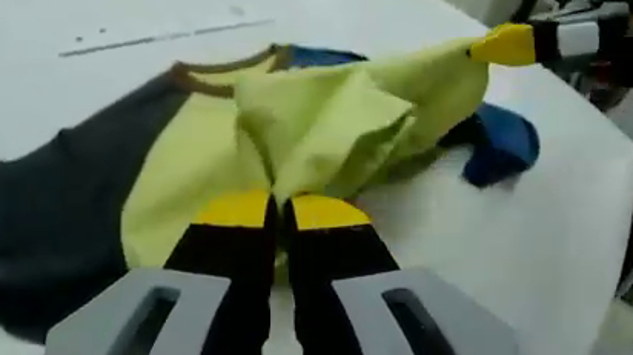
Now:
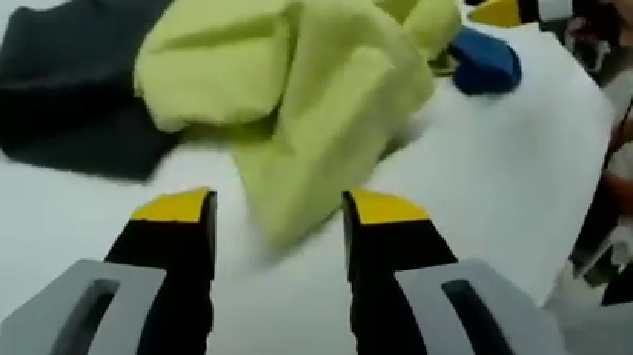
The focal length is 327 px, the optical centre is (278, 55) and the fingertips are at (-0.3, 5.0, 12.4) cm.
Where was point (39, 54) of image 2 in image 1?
[18, 222]
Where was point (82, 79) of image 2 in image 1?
[67, 253]
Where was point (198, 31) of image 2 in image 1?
[184, 180]
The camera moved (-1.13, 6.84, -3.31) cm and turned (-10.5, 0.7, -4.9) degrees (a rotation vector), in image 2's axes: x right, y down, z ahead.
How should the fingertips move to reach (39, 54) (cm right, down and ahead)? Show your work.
Match in image 1: (18, 222)
Lens distortion: too large to triangulate
Depth ≈ 19.7 cm
Right of the camera ≈ -17.9 cm
Down from the camera ≈ 0.0 cm
From the fingertips = (right, down, depth) - fingertips = (-17.9, 0.0, 19.7) - (-0.3, 5.0, 12.4) = (-17.6, -5.0, 7.3) cm
Between the fingers? no
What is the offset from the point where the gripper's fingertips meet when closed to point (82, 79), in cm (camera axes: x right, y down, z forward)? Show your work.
Match in image 1: (67, 253)
Lens distortion: too large to triangulate
Depth ≈ 18.7 cm
Right of the camera ≈ -12.9 cm
Down from the camera ≈ 1.6 cm
From the fingertips = (right, down, depth) - fingertips = (-12.9, 1.6, 18.7) - (-0.3, 5.0, 12.4) = (-12.6, -3.4, 6.3) cm
Between the fingers? no
